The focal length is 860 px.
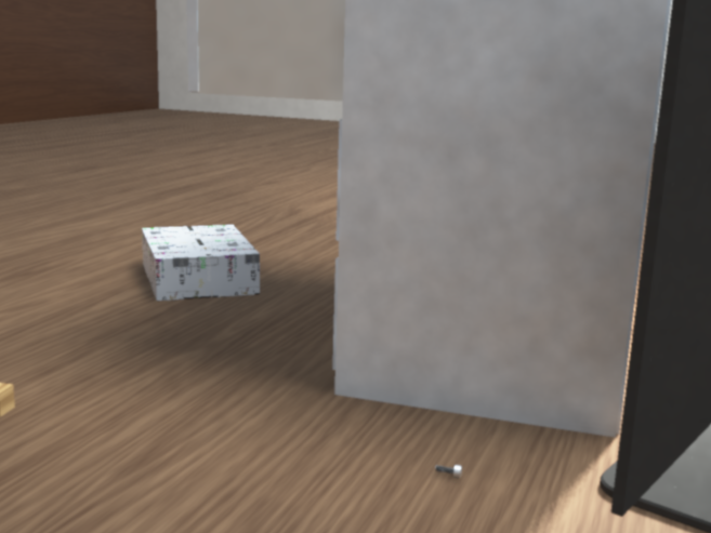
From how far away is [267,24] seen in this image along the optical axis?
0.907m

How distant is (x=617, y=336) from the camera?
0.847 metres

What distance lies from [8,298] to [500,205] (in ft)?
2.558

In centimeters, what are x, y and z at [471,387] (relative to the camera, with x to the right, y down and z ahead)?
(12.3, 12.9, 90.6)

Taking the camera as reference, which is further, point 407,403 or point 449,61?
point 407,403

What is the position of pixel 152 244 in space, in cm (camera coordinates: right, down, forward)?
(-31.7, -3.4, 133.7)

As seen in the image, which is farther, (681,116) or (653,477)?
(653,477)

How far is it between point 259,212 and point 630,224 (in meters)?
1.230

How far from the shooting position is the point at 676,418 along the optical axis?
61.5cm

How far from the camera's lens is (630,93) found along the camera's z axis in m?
0.791

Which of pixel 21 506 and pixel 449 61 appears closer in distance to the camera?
pixel 21 506

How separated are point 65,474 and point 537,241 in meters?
0.495

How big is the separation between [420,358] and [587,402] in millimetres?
177

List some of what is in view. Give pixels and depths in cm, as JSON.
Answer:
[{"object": "box", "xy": [199, 262], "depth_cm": 127.8}]

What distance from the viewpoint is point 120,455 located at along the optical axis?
0.802 metres

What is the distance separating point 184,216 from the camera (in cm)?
187.4

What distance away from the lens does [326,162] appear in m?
2.779

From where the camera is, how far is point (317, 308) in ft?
4.137
